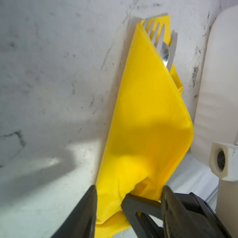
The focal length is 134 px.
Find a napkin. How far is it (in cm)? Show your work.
Location: (146, 123)
Edges: (111, 121), (192, 141)
Apparent size = √((192 − 111)² + (141 − 121)²) = 83 px
Actual size ≈ 6.7 cm
Depth = focal length × actual size / apparent size = 134 × 6.7 / 83 = 10.8 cm
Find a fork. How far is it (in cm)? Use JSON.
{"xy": [161, 39], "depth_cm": 11.6}
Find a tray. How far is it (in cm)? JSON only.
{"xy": [233, 72], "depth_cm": 16.2}
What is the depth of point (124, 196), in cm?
13.5
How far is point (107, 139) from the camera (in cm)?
11.8
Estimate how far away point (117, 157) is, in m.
0.121
